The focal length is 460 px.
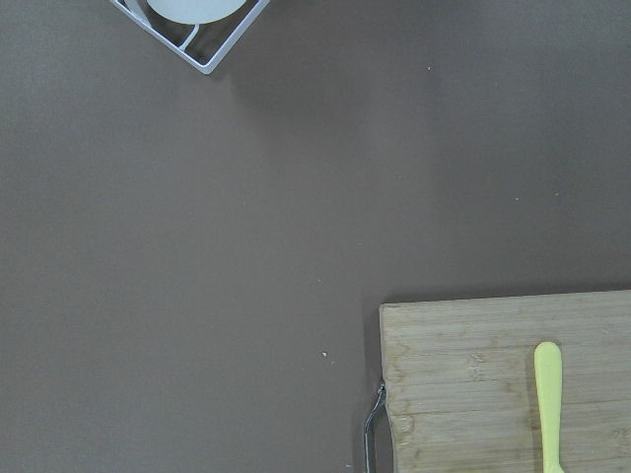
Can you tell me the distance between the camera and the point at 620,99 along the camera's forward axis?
0.402m

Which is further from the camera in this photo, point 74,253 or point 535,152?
point 535,152

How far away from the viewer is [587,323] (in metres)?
0.370

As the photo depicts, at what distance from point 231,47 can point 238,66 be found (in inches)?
0.69

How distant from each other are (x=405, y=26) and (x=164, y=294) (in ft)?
1.002

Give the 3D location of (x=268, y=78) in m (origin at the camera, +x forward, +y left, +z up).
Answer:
(0.388, 0.040, 0.136)

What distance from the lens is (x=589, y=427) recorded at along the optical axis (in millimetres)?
363

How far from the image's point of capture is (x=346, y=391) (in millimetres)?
370

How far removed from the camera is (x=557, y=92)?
400 mm

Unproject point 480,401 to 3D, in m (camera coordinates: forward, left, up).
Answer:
(0.359, -0.129, -0.127)

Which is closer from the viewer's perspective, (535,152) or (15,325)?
(15,325)

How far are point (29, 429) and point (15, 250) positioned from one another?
14.0 centimetres

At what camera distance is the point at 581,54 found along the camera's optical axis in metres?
0.404

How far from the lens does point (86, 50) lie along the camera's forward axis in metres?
0.381

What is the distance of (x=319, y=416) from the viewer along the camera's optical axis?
0.367 metres

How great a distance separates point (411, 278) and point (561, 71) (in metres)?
0.227

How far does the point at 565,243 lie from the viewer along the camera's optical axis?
0.389 metres

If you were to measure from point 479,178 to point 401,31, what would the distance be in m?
0.145

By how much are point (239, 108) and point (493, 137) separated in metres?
0.218

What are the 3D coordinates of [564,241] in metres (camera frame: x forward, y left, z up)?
(0.389, -0.211, -0.002)
